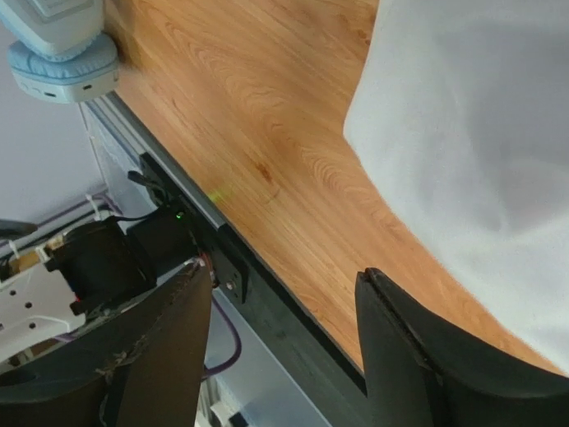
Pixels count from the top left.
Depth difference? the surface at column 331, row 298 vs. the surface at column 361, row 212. about 9.0 centimetres
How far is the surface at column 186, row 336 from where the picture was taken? about 11.5 centimetres
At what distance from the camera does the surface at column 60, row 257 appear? about 49.3 centimetres
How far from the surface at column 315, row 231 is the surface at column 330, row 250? about 1.7 centimetres
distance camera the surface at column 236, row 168 about 42.6 centimetres
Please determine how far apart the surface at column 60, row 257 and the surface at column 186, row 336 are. about 42.3 centimetres
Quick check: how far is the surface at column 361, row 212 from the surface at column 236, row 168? about 14.7 centimetres
